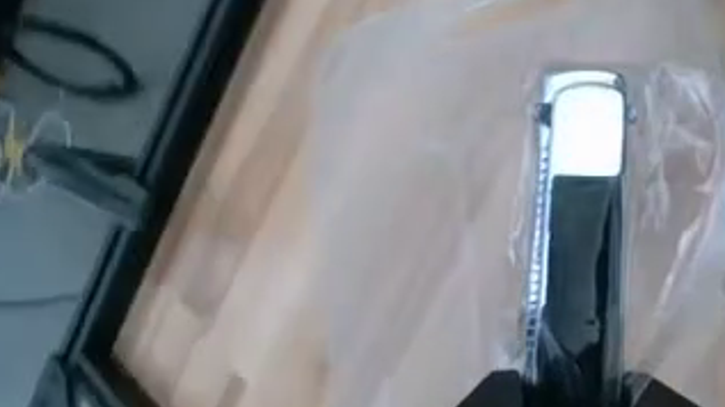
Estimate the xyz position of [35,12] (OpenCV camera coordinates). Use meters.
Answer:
(-0.809, -0.475, 2.128)

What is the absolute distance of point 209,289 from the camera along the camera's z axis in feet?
1.370

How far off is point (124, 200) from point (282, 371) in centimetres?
13.5

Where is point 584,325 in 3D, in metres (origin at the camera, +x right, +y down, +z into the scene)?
(0.030, 0.017, 0.097)

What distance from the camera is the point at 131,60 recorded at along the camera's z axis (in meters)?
1.853

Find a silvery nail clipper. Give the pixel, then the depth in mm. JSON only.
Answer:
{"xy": [572, 300], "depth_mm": 98}

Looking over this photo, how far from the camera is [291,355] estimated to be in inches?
14.75

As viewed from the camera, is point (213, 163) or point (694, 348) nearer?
point (694, 348)

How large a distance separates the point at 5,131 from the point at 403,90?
6.601 ft

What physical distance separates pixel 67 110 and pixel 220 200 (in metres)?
1.691

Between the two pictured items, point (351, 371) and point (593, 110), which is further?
point (351, 371)

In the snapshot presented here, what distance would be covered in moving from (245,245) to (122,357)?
11.7cm

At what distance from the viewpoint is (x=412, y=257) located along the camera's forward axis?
0.336 meters

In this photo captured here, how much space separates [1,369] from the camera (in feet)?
6.734

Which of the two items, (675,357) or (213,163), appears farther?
(213,163)

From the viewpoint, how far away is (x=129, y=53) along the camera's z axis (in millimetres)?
1862

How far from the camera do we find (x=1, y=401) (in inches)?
80.28

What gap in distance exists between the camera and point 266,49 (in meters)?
0.413
